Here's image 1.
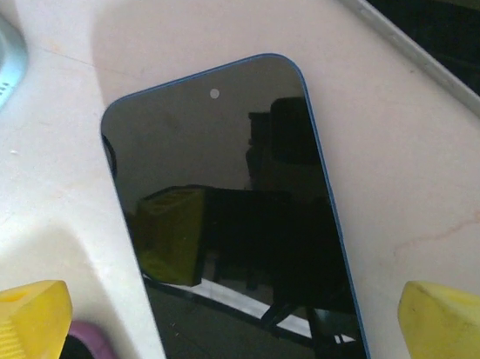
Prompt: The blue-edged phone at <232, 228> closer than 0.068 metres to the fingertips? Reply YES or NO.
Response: YES

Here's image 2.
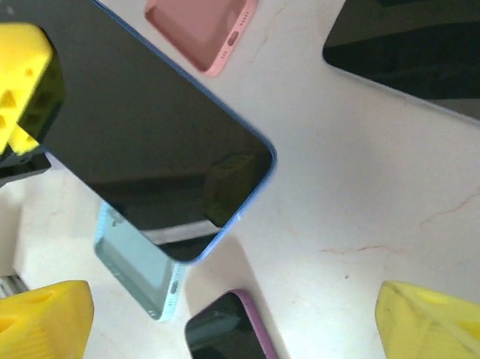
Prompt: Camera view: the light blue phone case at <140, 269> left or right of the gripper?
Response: left

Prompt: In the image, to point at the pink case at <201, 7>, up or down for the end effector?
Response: up

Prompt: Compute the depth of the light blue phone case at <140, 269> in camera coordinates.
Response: approximately 0.322 metres

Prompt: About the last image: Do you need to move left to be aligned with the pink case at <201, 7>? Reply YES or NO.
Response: YES

